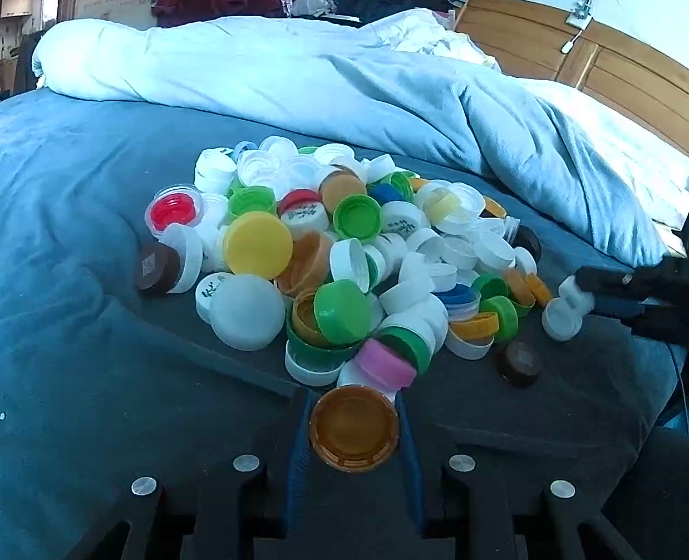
Operator: Calculate the distance from the spot at [161, 378] to the spot at [552, 432]. Give it in cm. Return JSON.
Robot: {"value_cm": 21.4}
Operator: If you measured straight from the spot at [112, 338] to the spot at [59, 371] with a ruler, what would you get, in cm? Return JSON.
Robot: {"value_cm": 3.5}
Operator: distance from camera to the spot at [89, 276], in cm? Return JSON.
Robot: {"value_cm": 17.0}
Operator: The spot at [255, 317] and the spot at [89, 276]: distance, in cm? Return JSON.
Robot: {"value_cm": 11.8}
Operator: What's the distance to the spot at [59, 371] from the camera position, in cm? Return JSON.
Robot: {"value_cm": 12.0}
Operator: Which is at a greater distance from the camera, the spot at [255, 317] or the spot at [161, 378]? Return JSON.
Robot: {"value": "spot at [255, 317]"}
